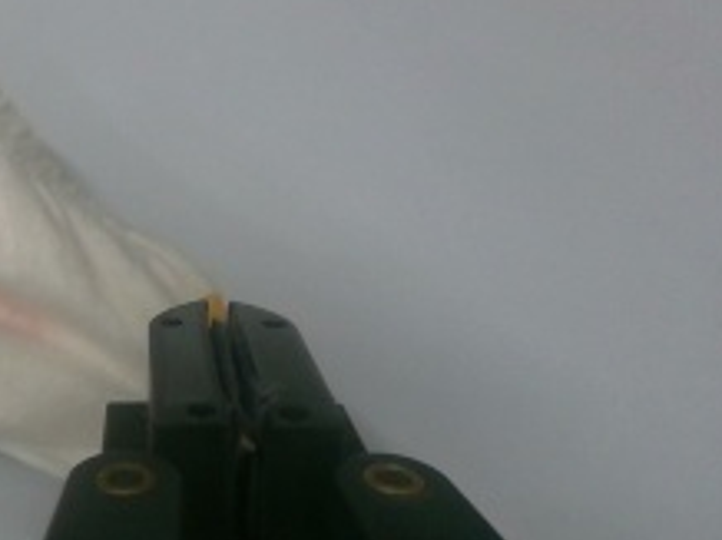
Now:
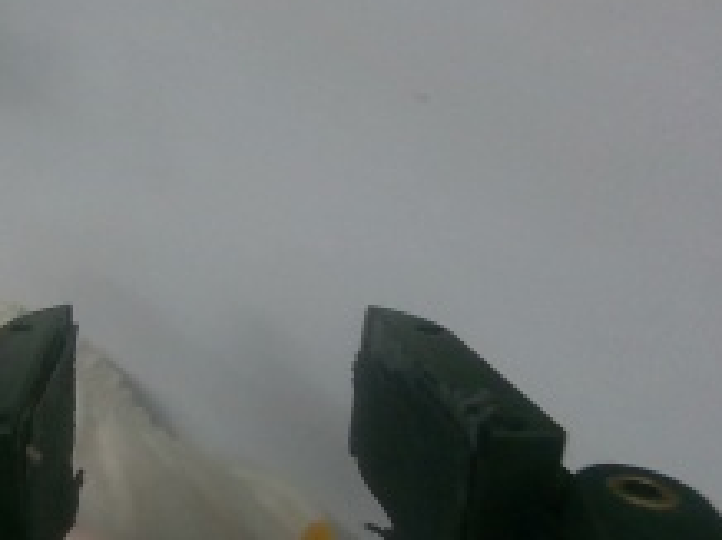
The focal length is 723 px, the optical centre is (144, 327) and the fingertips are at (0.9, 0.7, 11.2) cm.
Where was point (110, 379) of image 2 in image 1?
[12, 127]
